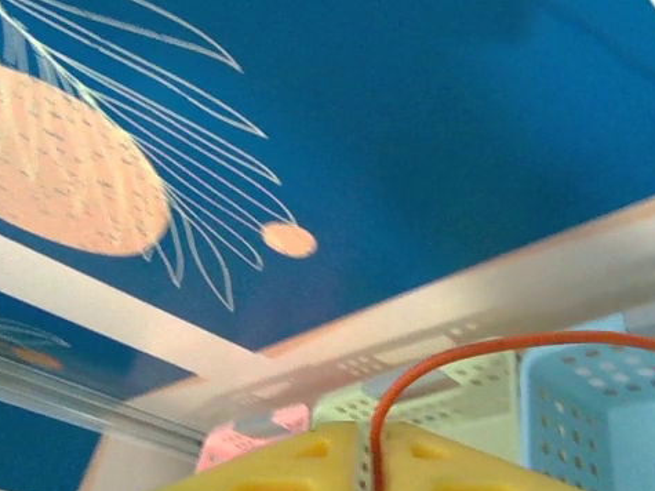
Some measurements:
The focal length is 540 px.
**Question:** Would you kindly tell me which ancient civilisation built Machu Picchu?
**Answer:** Machu Picchu was built by the Inca.

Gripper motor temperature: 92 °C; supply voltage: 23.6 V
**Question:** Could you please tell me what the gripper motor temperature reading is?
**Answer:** It is 92 °C.

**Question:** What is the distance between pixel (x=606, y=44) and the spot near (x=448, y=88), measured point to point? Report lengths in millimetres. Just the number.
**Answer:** 60

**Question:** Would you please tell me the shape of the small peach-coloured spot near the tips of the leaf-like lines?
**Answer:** It is an oval.

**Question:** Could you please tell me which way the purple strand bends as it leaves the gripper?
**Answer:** The strand is actually orange, and it curves up and over to the right.

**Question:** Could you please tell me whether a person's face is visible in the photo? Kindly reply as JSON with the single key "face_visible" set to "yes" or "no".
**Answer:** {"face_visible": "no"}

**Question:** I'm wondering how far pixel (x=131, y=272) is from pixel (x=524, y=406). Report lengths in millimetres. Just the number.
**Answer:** 300

